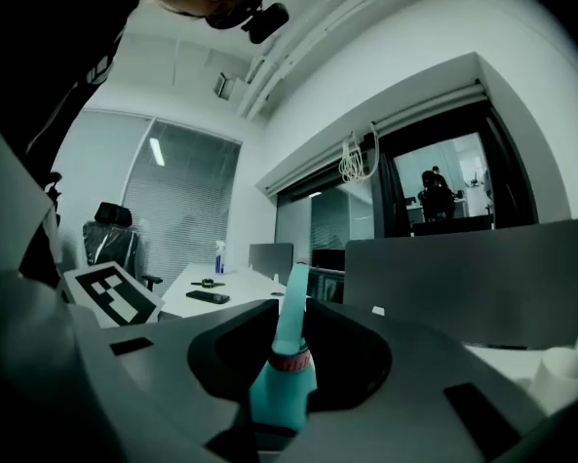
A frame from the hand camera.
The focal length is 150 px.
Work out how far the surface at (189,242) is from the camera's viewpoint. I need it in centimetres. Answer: 134.9 cm
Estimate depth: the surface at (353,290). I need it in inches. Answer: 16.9 in
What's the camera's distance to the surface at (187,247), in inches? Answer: 52.5 in
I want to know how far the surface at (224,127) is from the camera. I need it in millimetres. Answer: 1571 mm
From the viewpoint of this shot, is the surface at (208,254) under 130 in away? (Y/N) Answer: Y
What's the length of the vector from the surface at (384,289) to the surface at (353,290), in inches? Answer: 4.1 in
